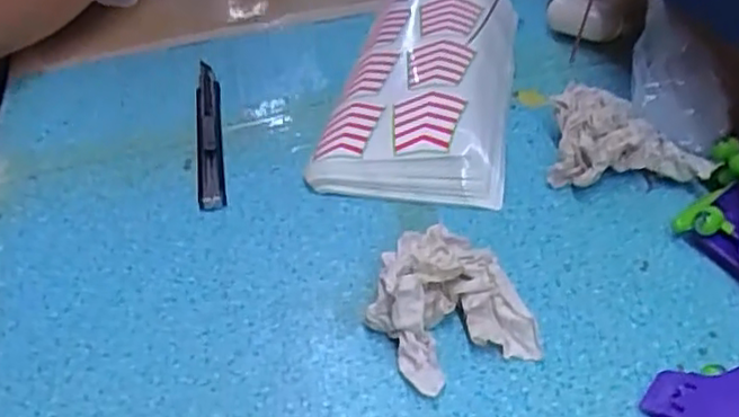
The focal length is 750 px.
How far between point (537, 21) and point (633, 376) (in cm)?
29.9

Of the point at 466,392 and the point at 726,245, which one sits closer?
the point at 466,392

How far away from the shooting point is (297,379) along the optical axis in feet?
1.092

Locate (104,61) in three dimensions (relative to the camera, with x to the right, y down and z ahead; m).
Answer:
(-0.191, -0.106, 0.546)

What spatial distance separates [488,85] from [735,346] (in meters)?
0.199

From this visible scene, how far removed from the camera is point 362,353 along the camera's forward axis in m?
0.341

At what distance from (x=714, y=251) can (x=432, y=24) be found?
224 mm

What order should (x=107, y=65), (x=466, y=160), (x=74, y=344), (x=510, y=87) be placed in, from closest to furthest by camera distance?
(x=74, y=344) < (x=466, y=160) < (x=510, y=87) < (x=107, y=65)

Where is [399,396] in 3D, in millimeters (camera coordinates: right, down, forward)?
(13, 81, 323)

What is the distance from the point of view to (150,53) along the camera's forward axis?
547 mm

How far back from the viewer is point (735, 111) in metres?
0.410

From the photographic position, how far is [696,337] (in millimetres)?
335

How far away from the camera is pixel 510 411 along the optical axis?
1.029ft

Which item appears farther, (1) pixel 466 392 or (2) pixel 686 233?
(2) pixel 686 233

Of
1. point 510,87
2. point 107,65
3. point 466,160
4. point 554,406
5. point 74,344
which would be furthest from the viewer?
point 107,65

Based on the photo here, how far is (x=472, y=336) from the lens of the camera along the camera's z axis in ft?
1.089

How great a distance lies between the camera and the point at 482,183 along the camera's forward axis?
1.320 ft

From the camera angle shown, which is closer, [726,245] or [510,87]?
[726,245]

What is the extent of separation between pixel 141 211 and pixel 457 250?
7.13 inches

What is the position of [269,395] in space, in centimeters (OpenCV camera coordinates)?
(-4.3, 8.1, 32.7)

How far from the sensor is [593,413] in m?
0.312

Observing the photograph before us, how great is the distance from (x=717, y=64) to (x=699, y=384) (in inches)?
7.53

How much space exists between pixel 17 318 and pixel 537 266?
25.4cm
